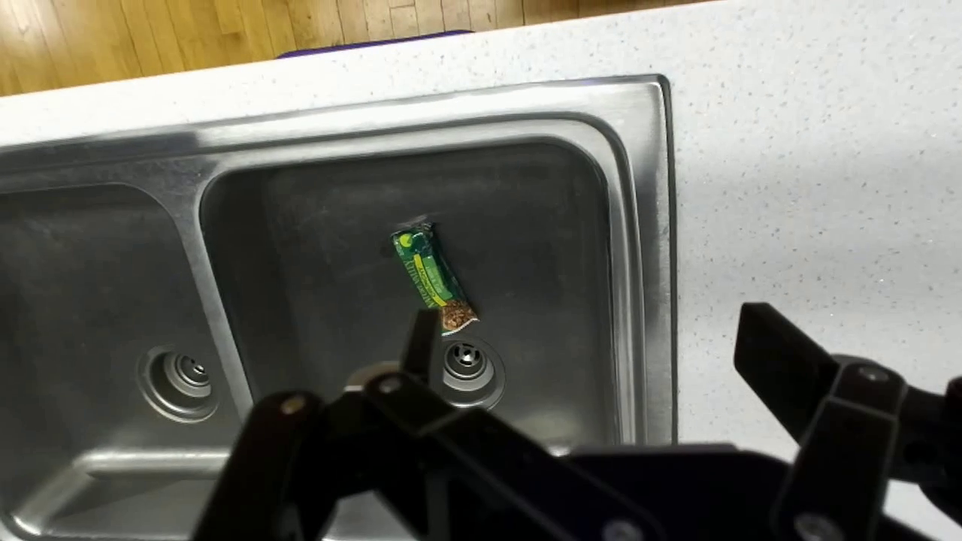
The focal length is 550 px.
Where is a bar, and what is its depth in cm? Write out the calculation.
Pixel: (431, 270)
Endpoints: (407, 224), (458, 331)
Size in the image = √((458 - 407)² + (331 - 224)²) = 119 px
True size ≈ 13.3 cm
Distance from the camera = focal length × true size / size in the image = 550 × 13.3 / 119 = 61.5 cm
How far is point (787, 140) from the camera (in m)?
0.397
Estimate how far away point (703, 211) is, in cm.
42.2
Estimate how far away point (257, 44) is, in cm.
134.8
